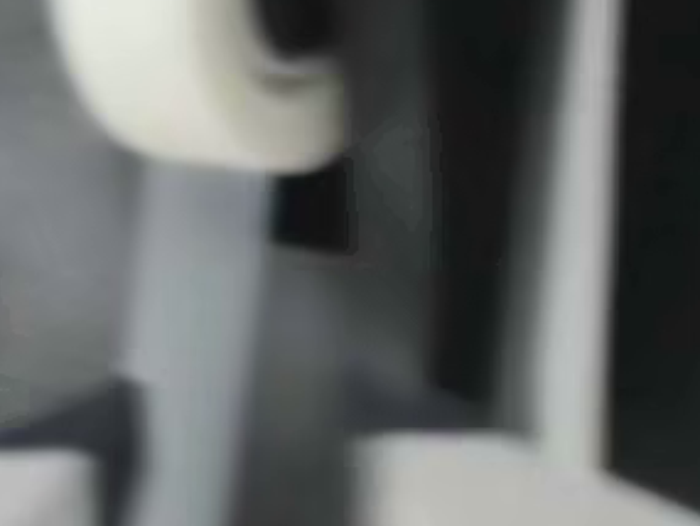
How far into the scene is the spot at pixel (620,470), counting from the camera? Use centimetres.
About 23 cm.
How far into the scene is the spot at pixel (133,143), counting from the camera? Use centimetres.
About 21 cm.
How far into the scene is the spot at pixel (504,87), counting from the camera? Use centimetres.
About 21 cm.
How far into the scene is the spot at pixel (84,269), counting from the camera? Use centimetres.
About 28 cm.
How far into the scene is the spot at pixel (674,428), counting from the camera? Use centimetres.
About 23 cm.
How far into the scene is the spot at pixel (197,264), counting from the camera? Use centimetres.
About 21 cm.
